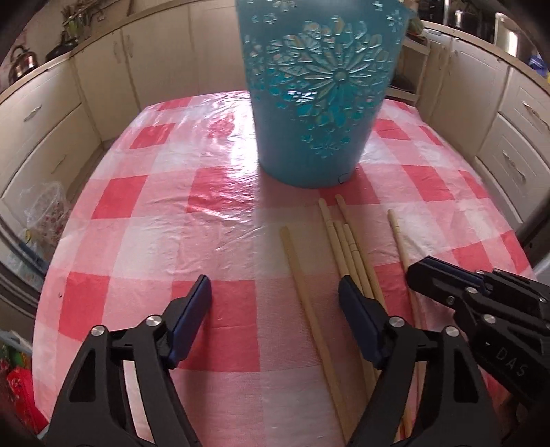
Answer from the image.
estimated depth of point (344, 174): 17.0 cm.
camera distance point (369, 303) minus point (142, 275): -3.8 cm.
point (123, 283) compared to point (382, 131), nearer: Point (123, 283).
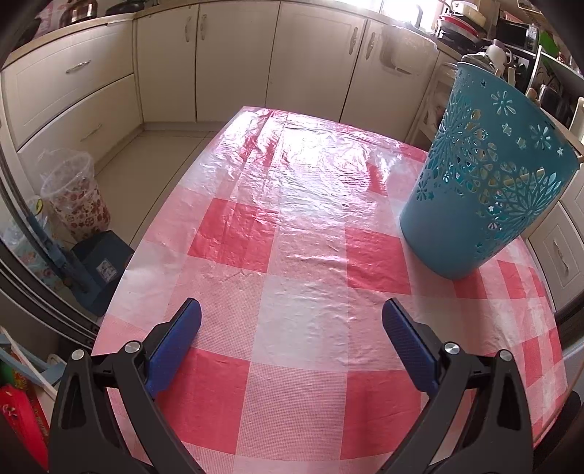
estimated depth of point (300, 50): 72.4 cm.
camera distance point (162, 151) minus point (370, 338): 81.6 cm.
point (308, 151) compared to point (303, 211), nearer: Point (303, 211).
